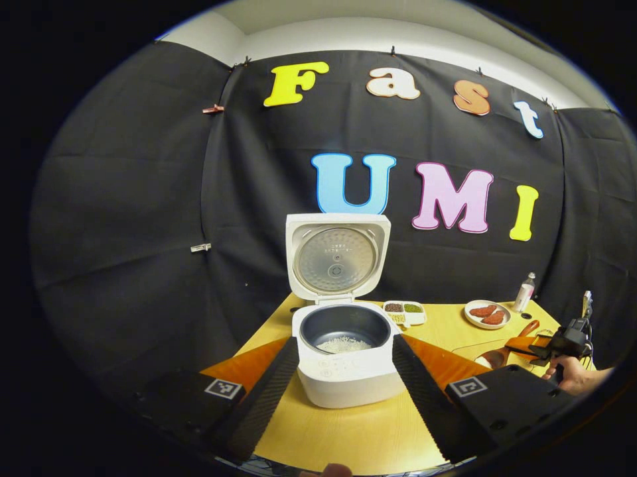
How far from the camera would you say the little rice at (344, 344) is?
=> 48.0 centimetres
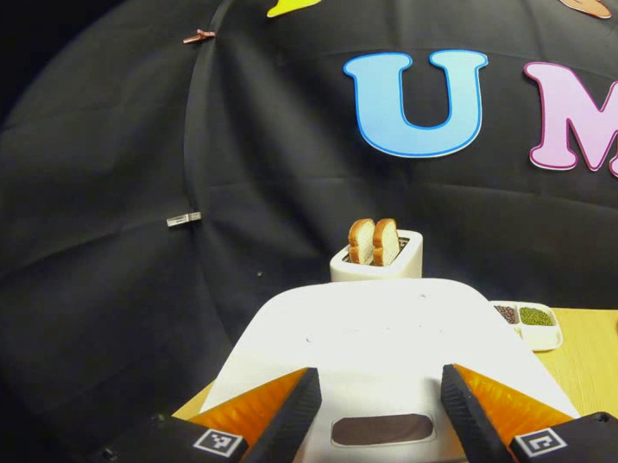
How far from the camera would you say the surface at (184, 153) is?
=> 75.9 centimetres
